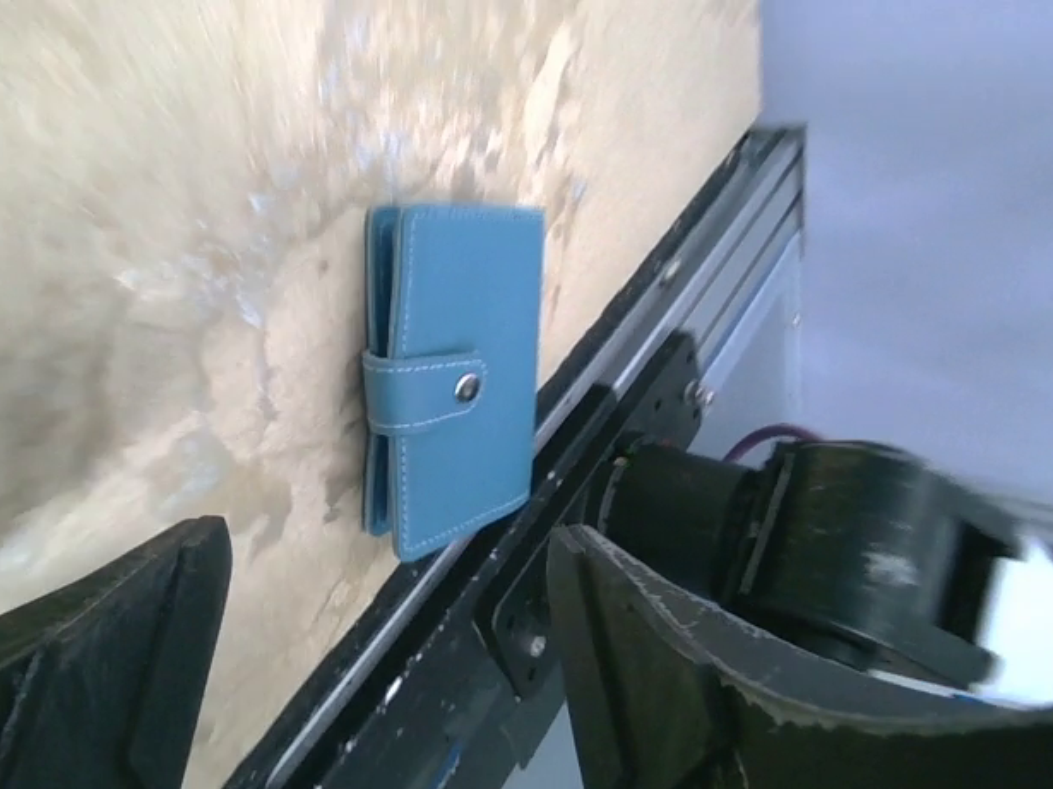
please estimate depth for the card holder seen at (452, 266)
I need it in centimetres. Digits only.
21.6
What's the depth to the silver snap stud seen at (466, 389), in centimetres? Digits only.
22.8
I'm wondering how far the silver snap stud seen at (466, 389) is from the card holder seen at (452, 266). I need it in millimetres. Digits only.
38
